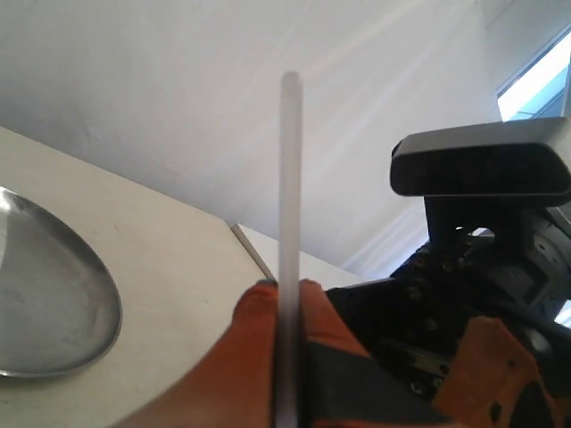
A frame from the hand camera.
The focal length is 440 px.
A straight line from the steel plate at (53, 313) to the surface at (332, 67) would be 98 centimeters long.
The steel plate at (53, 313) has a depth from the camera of 46 centimeters.
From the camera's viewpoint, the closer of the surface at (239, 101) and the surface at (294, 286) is the surface at (294, 286).
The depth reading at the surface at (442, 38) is 146 centimeters.
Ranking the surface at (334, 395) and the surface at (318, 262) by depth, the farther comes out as the surface at (318, 262).
